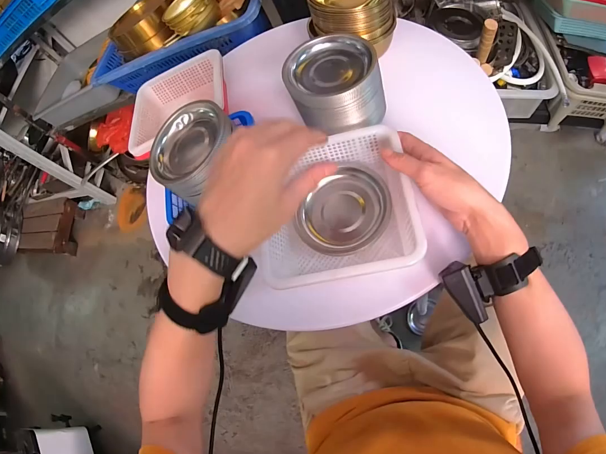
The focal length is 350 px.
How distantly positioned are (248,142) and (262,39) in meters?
0.50

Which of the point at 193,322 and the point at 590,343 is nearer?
the point at 193,322

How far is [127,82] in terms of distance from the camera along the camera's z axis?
2.802 feet

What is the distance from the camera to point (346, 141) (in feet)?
1.32

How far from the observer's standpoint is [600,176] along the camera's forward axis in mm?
910

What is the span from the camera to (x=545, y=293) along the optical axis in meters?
0.28

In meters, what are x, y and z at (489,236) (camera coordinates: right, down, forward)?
(0.183, 0.009, 0.304)

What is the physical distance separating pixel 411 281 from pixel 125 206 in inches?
59.08

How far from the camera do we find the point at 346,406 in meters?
0.49

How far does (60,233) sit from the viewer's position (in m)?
1.50

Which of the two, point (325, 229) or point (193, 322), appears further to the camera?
point (325, 229)

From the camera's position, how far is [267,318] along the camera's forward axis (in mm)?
436

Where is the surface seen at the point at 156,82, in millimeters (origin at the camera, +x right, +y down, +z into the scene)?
(-278, -267, 562)

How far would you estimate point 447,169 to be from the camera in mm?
316

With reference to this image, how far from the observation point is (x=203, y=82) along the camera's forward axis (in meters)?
0.57

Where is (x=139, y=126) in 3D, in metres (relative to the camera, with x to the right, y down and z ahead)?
(-0.282, -0.170, 0.523)

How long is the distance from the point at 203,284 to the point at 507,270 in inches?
10.97

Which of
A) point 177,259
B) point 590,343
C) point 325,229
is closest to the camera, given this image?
point 177,259

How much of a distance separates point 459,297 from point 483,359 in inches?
8.05

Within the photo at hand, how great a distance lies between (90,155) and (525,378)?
6.307ft

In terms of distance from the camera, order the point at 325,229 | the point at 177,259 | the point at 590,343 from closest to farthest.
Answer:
the point at 177,259
the point at 325,229
the point at 590,343

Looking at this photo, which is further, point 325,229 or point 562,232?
point 562,232

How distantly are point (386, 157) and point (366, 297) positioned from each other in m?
0.16
